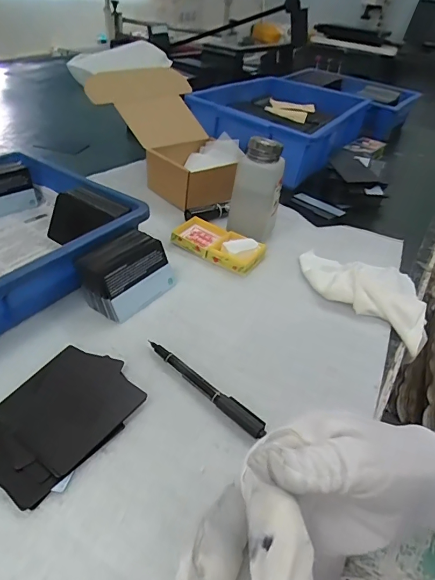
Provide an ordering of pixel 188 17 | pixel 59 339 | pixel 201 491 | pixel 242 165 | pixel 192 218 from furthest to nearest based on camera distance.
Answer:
pixel 188 17 → pixel 192 218 → pixel 242 165 → pixel 59 339 → pixel 201 491

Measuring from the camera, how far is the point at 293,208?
2.059 ft

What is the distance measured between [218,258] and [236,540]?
0.341 meters

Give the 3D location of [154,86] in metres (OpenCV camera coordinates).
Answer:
(-0.100, -0.323, 0.650)

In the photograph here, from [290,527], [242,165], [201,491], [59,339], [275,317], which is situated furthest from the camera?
[242,165]

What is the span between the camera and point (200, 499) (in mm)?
281

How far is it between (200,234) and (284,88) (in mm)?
529

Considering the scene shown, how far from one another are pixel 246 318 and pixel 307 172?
33.9 cm

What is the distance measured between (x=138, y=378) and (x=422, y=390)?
1.081m

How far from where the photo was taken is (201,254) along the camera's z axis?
49.6cm

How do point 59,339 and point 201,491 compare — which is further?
point 59,339

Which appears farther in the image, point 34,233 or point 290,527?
point 34,233

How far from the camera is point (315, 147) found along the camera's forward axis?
25.51 inches

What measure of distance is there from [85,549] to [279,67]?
42.29 inches

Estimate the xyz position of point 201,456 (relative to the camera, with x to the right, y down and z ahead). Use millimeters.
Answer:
(-12, 124, 305)

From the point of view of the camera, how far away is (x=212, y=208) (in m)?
0.572

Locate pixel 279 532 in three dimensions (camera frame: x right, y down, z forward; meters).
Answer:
(0.025, 0.100, 0.169)

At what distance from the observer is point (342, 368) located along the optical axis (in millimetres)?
396

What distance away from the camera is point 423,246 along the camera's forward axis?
605 millimetres

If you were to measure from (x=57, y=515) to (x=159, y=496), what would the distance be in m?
0.065

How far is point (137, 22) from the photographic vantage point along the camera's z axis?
196.4 centimetres

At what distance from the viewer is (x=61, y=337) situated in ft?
1.259

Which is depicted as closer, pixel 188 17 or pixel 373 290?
pixel 373 290
